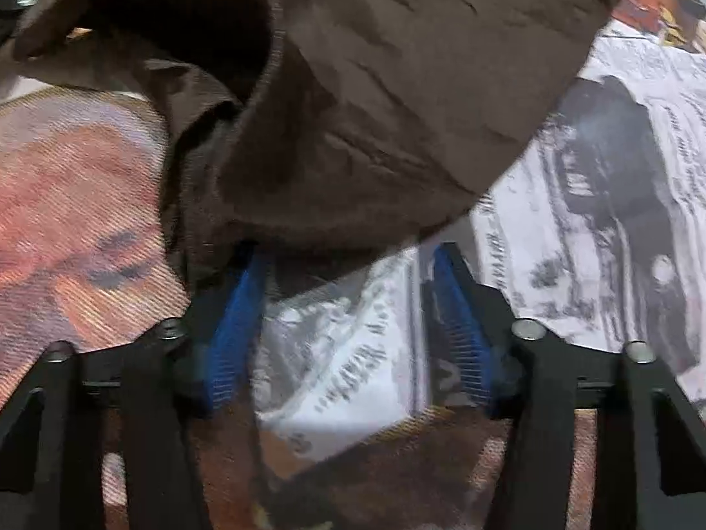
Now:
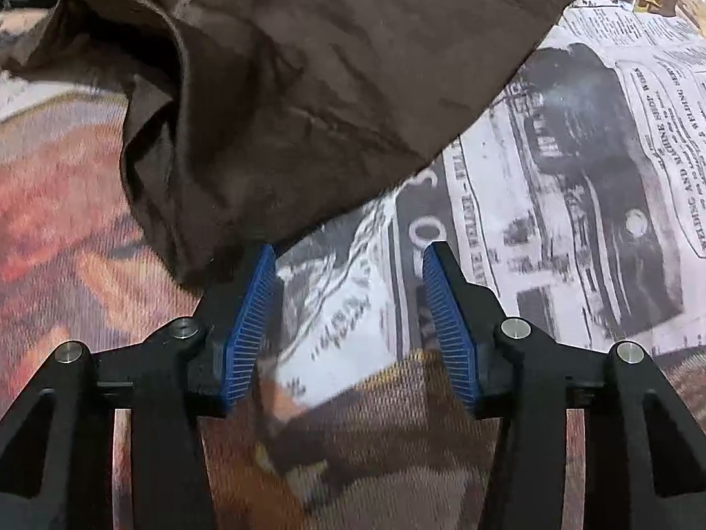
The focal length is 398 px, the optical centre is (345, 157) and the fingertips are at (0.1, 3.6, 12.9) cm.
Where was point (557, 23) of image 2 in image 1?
[589, 52]
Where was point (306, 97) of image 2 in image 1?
[342, 123]
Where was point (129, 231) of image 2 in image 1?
[119, 255]
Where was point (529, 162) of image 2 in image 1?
[558, 200]
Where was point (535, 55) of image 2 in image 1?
[572, 85]
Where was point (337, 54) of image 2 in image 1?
[371, 74]
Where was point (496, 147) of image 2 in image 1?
[525, 181]
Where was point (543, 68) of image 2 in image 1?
[574, 98]
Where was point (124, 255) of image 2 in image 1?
[108, 284]
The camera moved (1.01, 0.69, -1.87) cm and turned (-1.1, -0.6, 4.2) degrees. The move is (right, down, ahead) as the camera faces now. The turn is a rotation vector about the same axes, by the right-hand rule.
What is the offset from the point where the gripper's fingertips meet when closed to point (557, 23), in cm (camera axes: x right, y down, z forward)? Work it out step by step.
Same point in image 1: (589, 52)
Lens distortion: too large to triangulate
Estimated depth ≈ 24.0 cm
Right of the camera ≈ 15.0 cm
Down from the camera ≈ -9.4 cm
Offset = (right, down, depth) - fingertips = (15.0, -9.4, 24.0) - (0.1, 3.6, 12.9) = (14.9, -13.0, 11.1) cm
Between the fingers? no
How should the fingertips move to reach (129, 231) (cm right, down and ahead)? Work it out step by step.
Same point in image 1: (119, 255)
Lens distortion: too large to triangulate
Estimated depth ≈ 12.7 cm
Right of the camera ≈ -7.8 cm
Down from the camera ≈ 2.7 cm
Offset = (right, down, depth) - fingertips = (-7.8, 2.7, 12.7) - (0.1, 3.6, 12.9) = (-7.9, -0.9, -0.2) cm
Between the fingers? no
